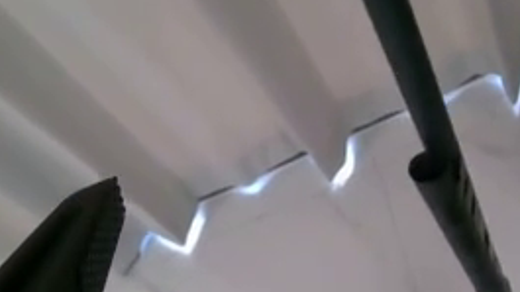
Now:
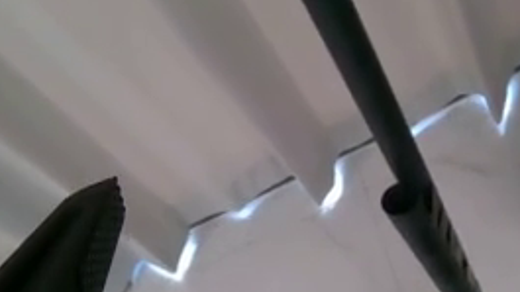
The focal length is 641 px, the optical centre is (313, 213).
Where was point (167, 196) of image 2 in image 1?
[177, 169]
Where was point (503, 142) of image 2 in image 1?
[518, 123]
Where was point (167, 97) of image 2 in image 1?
[181, 67]
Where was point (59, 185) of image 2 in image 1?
[70, 152]
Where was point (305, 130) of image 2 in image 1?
[318, 106]
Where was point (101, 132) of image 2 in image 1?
[113, 101]
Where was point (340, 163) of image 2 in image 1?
[352, 140]
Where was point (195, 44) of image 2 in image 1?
[211, 14]
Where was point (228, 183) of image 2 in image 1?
[238, 157]
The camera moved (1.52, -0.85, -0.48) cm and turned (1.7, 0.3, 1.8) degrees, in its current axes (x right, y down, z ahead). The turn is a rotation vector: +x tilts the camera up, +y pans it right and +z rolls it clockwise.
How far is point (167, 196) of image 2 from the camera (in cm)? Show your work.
In image 1: (177, 169)
Lens distortion: small
With the camera's turn undone = (177, 169) rotated by (-1.7, -0.3, -1.8) degrees = (173, 192)
Disparity in x = 173 − 167 = 6 px, too small to triangulate
Depth ≈ 143.5 cm
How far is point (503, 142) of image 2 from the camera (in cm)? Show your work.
In image 1: (518, 123)
Lens distortion: small
With the camera's turn undone = (518, 123) rotated by (-1.7, -0.3, -1.8) degrees = (511, 136)
Disparity in x = 511 − 503 = 8 px, too small to triangulate
Depth ≈ 132.0 cm
